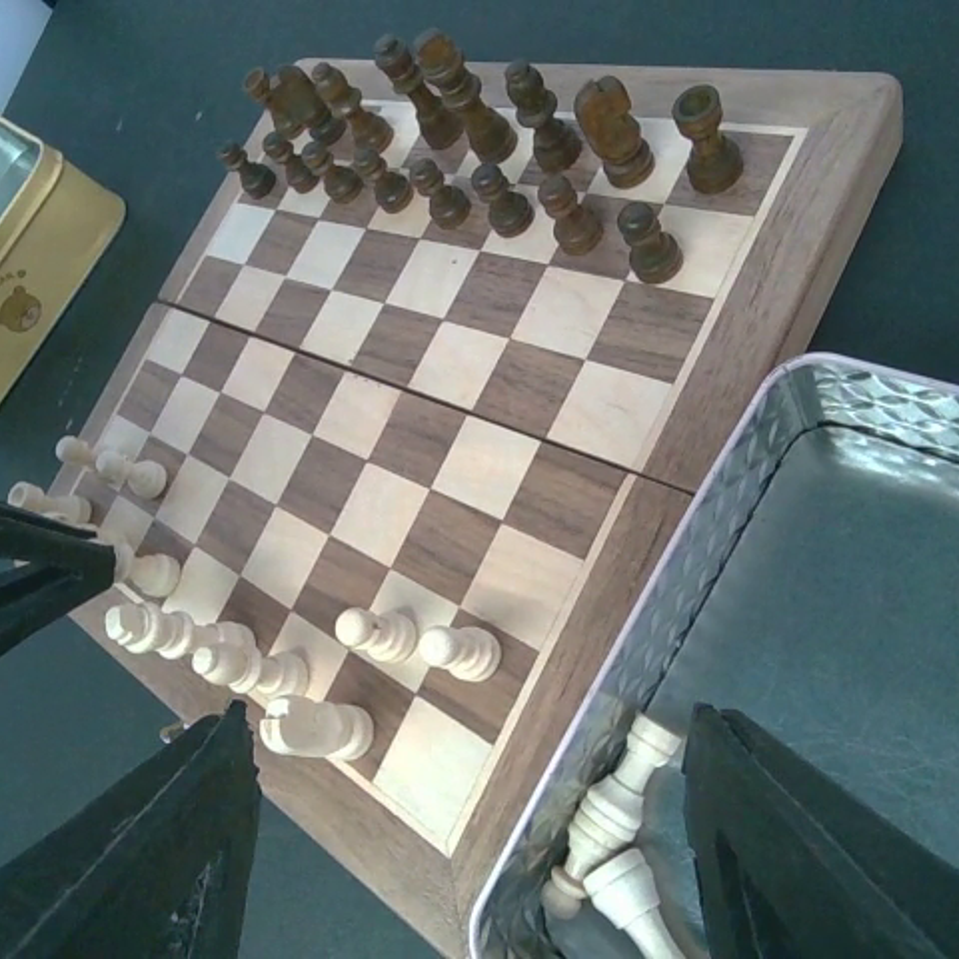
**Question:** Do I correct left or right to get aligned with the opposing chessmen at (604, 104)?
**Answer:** Right

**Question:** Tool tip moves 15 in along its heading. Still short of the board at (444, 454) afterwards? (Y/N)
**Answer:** N

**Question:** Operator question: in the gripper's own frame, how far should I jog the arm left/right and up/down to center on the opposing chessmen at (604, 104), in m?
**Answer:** Right by 0.042 m and up by 0.072 m

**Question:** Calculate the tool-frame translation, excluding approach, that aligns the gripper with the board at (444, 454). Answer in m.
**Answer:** Left by 0.007 m and down by 0.035 m

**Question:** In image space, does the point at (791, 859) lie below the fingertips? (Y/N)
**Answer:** Y

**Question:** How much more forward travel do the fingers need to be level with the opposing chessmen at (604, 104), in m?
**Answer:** 0.194 m

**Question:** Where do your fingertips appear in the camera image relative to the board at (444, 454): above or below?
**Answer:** Below

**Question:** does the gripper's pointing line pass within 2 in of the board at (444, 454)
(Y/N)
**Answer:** Y

